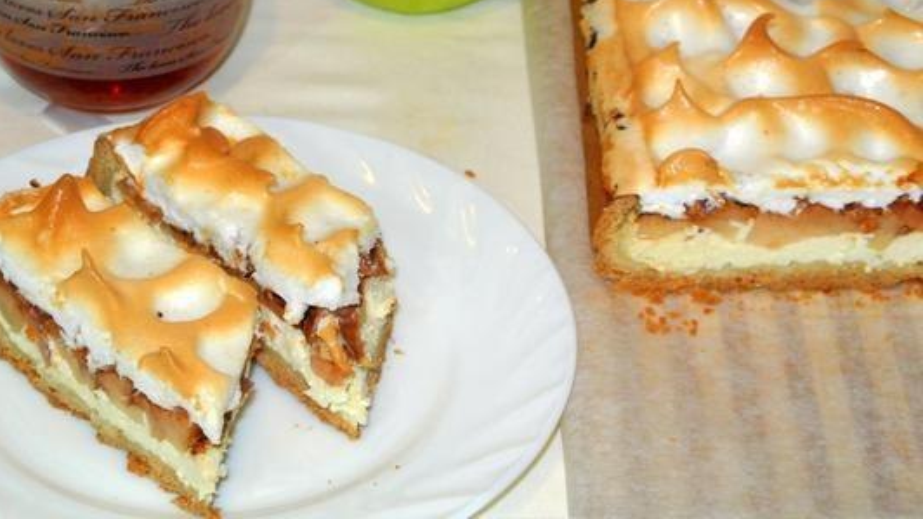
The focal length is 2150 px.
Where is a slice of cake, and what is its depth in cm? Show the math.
Pixel: (269, 243)
Edges: (155, 115), (380, 368)
Size in pixels = sqrt((380 - 155)**2 + (368 - 115)**2) = 339 px
True size ~ 9.4 cm
Depth = focal length * true size / size in pixels = 2150 * 9.4 / 339 = 59.6 cm
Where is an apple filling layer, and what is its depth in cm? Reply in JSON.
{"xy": [99, 377], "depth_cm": 57.5}
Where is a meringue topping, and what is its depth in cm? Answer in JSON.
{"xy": [125, 294], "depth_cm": 57.0}
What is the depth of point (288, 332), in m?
0.594
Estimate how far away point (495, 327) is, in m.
0.607
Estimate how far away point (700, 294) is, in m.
0.649
